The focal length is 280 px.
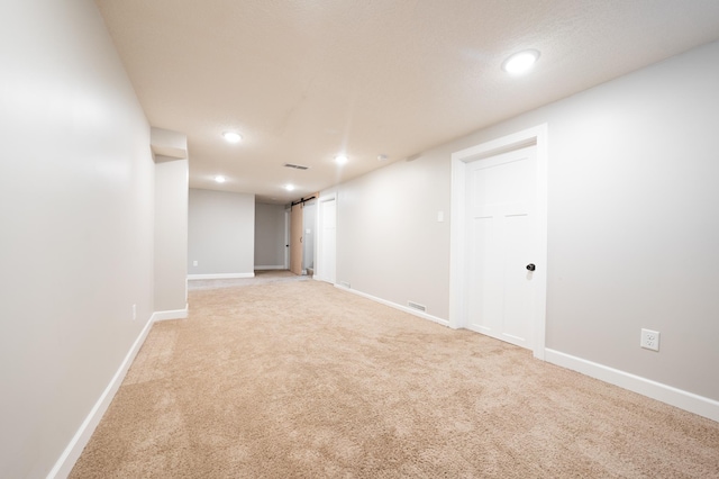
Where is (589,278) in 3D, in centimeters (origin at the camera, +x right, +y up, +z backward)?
(184, -31, -223)

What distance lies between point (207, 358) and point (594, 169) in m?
3.57

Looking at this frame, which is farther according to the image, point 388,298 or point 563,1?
point 388,298

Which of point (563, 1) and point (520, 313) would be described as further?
point (520, 313)

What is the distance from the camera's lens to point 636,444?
4.73 feet

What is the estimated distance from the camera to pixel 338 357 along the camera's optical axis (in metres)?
2.49

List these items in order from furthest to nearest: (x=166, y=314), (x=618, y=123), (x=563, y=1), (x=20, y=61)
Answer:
(x=166, y=314) → (x=618, y=123) → (x=563, y=1) → (x=20, y=61)

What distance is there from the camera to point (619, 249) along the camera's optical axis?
2.08m

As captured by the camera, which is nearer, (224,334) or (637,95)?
(637,95)

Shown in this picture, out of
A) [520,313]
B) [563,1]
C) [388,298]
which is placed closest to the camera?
[563,1]

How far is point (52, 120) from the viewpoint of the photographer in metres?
1.11

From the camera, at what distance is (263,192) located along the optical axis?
7.65 meters

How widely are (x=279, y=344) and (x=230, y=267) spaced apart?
5641 mm

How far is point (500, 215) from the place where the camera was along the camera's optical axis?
3021mm

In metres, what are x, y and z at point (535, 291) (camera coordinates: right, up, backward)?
(1.62, -0.48, -2.57)

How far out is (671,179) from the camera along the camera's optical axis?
1865 mm

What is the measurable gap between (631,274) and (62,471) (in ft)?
11.1

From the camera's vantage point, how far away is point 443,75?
215cm

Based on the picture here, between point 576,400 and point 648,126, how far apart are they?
196 cm

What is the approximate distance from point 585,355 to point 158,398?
314 centimetres

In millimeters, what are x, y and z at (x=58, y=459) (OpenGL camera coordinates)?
(-1232, -900, -1145)

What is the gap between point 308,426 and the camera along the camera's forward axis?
1.53 meters

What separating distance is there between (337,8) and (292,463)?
7.60 feet
